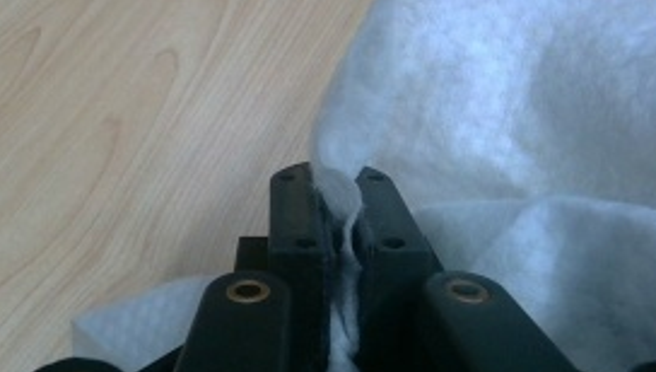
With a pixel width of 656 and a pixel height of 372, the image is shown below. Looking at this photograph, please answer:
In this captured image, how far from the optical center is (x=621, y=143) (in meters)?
0.170

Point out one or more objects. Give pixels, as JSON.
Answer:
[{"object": "white tissue", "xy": [587, 204]}]

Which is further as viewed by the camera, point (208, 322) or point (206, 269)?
point (206, 269)

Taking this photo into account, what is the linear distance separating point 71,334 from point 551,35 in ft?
0.612

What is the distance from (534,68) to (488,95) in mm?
18

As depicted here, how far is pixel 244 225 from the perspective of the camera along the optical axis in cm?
19.6

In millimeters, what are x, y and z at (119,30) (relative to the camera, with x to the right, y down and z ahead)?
(-97, -72, 233)

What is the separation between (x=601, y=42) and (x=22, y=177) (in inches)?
8.41

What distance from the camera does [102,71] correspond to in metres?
0.223

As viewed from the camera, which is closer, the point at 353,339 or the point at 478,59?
the point at 353,339

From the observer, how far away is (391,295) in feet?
0.261

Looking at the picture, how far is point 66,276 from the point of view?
0.596ft

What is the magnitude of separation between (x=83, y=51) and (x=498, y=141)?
0.180 meters

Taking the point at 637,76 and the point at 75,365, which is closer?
the point at 75,365

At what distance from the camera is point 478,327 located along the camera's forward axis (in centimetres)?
6.6

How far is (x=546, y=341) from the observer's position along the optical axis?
65 millimetres

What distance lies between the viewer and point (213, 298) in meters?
0.070

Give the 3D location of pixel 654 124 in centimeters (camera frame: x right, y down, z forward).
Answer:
(9.6, -1.8, 16.5)
